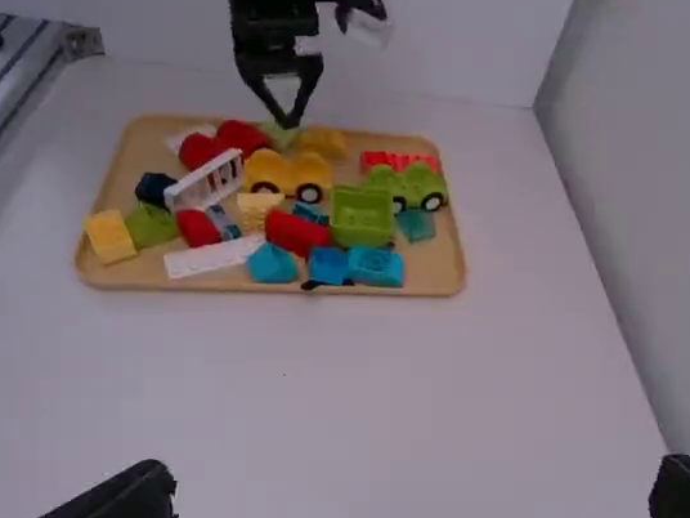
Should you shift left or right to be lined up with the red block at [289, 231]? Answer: Left.
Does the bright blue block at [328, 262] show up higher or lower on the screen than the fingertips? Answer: Higher.
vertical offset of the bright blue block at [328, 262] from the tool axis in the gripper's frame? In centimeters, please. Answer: Down: 10.6 centimeters.
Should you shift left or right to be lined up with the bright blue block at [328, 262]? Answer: Left.
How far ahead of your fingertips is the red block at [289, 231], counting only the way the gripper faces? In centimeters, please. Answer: 41.0 centimeters.
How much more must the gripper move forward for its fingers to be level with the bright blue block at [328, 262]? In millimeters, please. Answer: 384 millimeters.
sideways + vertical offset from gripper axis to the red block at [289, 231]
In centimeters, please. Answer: Left: 12.5 centimeters, then down: 8.4 centimeters.
